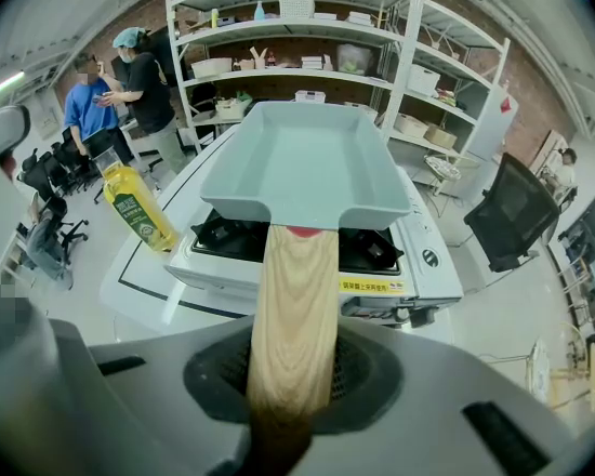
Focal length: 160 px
<question>closest to cam between the pale blue-green rectangular pan at pixel (302, 168) and the spot at pixel (440, 163)?</question>
<answer>the pale blue-green rectangular pan at pixel (302, 168)</answer>
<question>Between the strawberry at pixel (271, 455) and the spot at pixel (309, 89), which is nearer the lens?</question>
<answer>no strawberry in view</answer>
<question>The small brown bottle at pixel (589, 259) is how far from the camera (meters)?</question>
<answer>not found</answer>
<question>Any white stove in view? Return a boolean.</question>
<answer>true</answer>
<question>Using depth, how far is the spot at pixel (367, 307) from the spot at pixel (182, 266) (meters)?</question>
<answer>0.184 metres</answer>
<question>Find out if the spot at pixel (380, 268) is farther than 0.2 metres from the camera
Return a boolean.</question>
<answer>false</answer>
